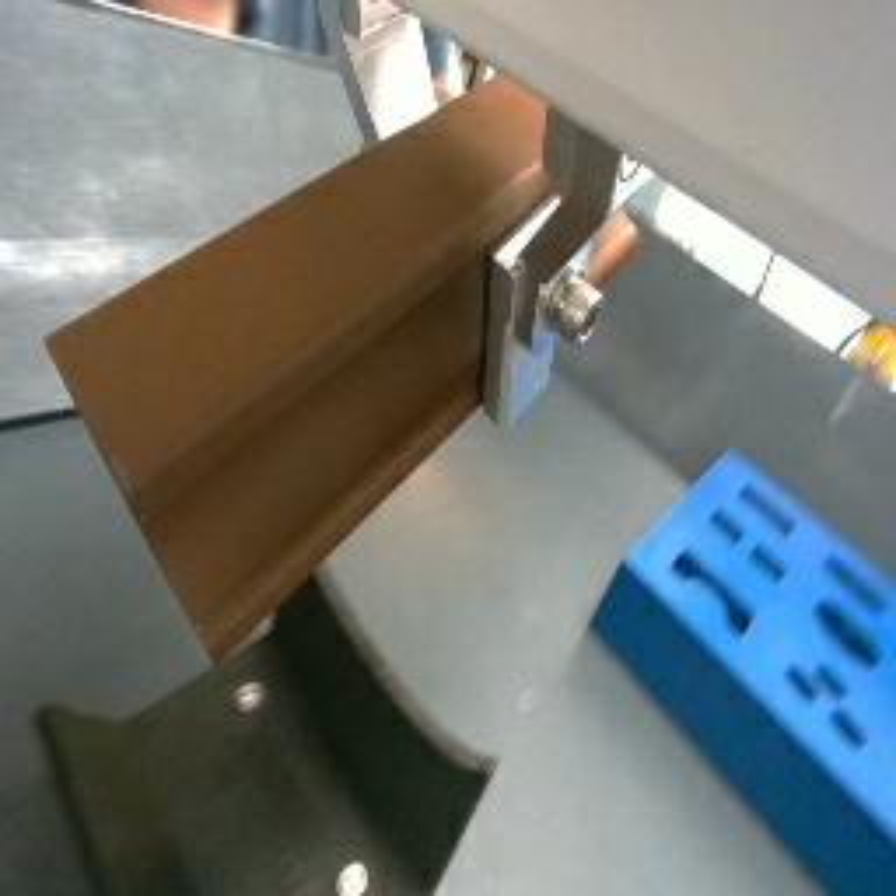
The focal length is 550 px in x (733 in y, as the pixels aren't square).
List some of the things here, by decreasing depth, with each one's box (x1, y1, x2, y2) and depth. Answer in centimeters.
1. blue block with holes: [592, 452, 896, 896], 33.7 cm
2. black curved bracket: [42, 581, 494, 896], 23.7 cm

